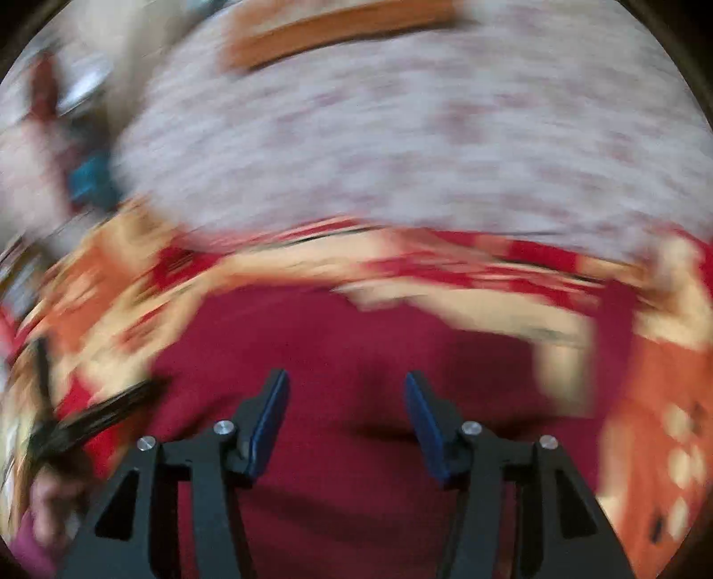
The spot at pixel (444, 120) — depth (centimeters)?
26.3 centimetres

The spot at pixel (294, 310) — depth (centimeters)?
26.6 centimetres

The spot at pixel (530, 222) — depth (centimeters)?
26.4 centimetres

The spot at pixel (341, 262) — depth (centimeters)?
35.3 centimetres

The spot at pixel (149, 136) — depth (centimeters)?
45.8 centimetres

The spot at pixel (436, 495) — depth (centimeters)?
13.8 centimetres

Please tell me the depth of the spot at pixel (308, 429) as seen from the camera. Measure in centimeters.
19.3 centimetres

